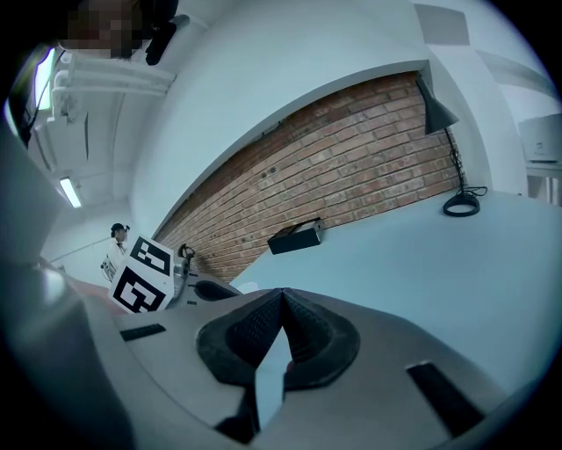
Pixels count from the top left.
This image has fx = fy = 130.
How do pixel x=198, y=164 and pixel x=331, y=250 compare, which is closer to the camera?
pixel x=331, y=250
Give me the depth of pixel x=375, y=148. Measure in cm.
52.3 cm
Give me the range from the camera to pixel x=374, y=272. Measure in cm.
26.1 cm
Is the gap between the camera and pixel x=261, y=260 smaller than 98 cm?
yes
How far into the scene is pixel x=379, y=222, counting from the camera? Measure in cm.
50.0 cm
